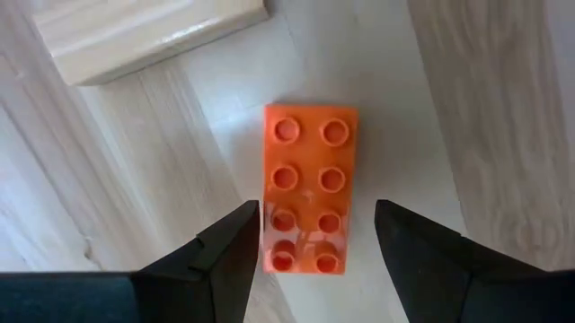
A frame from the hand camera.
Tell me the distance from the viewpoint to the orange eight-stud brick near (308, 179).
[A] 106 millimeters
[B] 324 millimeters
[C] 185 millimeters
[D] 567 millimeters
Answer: [A]
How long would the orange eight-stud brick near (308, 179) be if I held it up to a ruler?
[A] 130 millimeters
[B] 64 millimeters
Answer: [B]
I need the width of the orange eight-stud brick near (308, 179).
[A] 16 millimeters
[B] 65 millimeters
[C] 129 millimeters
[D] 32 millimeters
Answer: [D]
